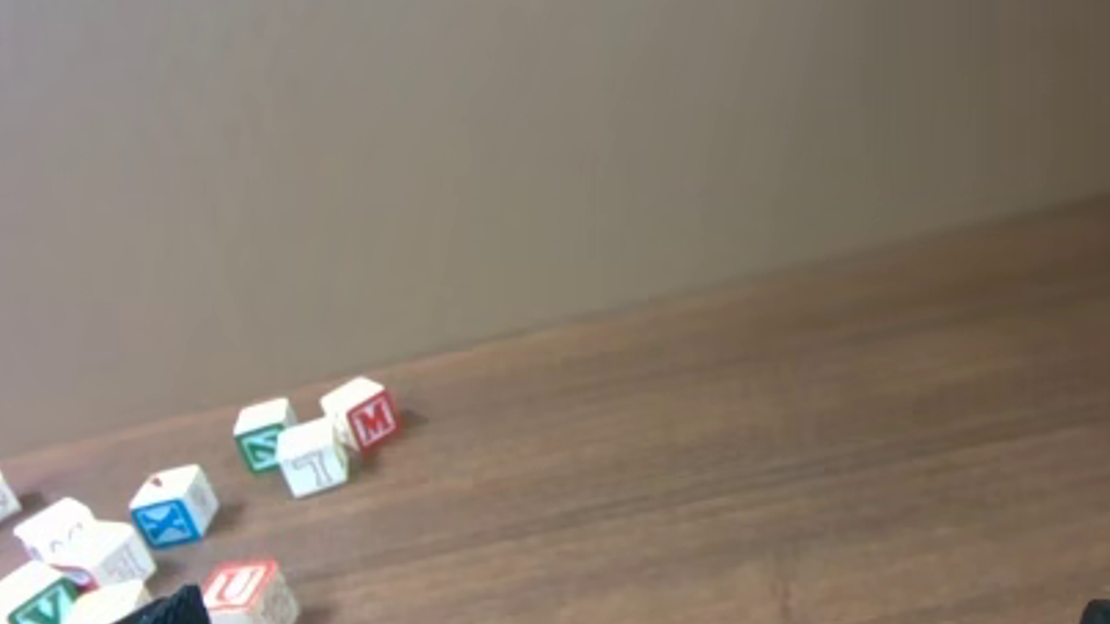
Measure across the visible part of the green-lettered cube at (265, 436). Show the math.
Physical size ≈ 4.1 cm
Endpoints: (265, 402), (265, 471)
Apparent size = 471 - 402 = 69 px
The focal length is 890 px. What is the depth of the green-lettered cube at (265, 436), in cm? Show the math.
Depth = focal length · physical size / apparent size = 890 · 4.1 / 69 = 52.9 cm
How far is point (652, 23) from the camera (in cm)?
56.0
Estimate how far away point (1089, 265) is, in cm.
55.4
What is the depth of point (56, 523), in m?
0.474
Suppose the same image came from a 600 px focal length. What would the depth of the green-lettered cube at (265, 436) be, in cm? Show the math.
Depth = focal length · physical size / apparent size = 600 · 4.1 / 69 = 35.7 cm
